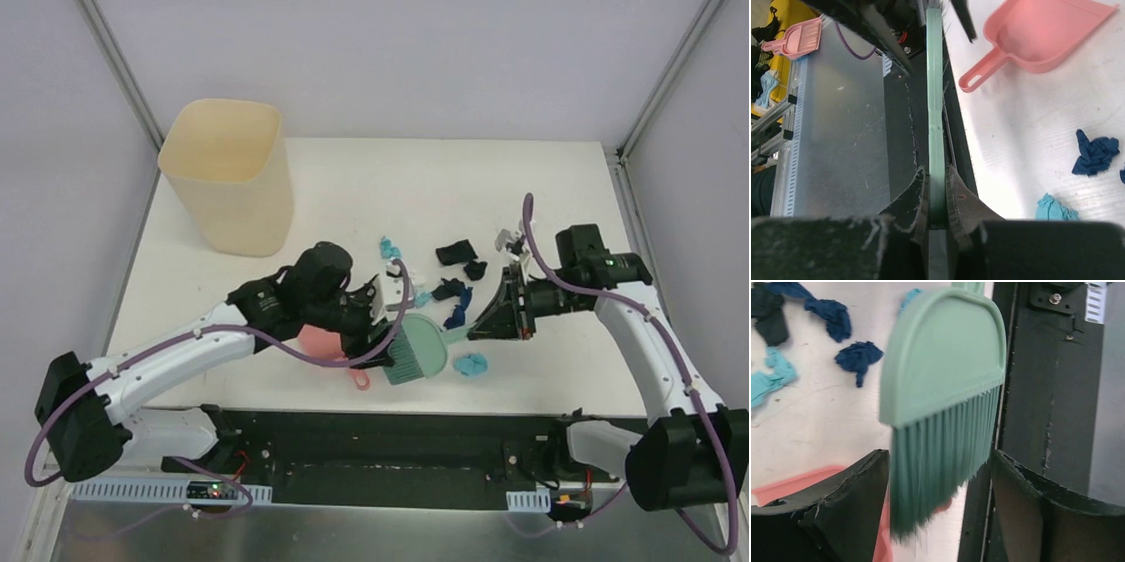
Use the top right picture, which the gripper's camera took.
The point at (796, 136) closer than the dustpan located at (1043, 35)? no
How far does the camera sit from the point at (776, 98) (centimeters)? 208.2 cm
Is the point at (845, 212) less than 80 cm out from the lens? yes
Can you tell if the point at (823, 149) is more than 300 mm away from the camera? yes
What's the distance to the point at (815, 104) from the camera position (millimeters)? 711 mm
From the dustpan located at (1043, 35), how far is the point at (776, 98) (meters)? 2.279 m
